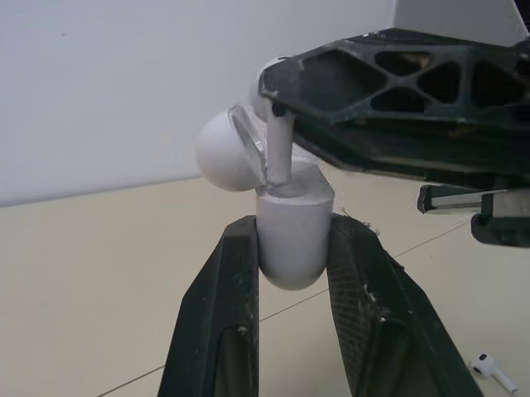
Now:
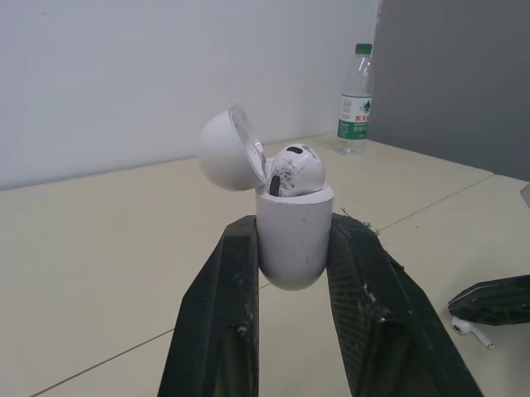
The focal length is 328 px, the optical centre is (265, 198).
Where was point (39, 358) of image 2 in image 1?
[37, 378]
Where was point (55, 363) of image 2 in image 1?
[53, 383]
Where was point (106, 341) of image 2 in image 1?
[105, 362]
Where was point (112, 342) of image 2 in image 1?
[111, 363]
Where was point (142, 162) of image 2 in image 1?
[146, 181]
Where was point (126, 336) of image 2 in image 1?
[125, 356]
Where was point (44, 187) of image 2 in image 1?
[49, 204]
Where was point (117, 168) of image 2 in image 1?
[121, 186]
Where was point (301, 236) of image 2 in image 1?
moved
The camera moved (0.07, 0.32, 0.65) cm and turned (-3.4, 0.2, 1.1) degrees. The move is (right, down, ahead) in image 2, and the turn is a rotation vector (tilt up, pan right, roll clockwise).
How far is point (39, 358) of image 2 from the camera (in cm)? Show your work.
Same point in image 1: (37, 378)
Lens distortion: small
Without the rotation = (37, 378) rotated by (3.4, -0.2, -1.1) degrees = (45, 358)
Shift in x = 45 − 39 = 6 px, too small to triangulate
Depth by eye ≈ 22.6 cm
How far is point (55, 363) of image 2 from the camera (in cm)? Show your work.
Same point in image 1: (53, 383)
Lens distortion: small
Without the rotation = (53, 383) rotated by (3.4, -0.2, -1.1) degrees = (61, 362)
Shift in x = 61 − 55 = 6 px, too small to triangulate
Depth by eye ≈ 22.3 cm
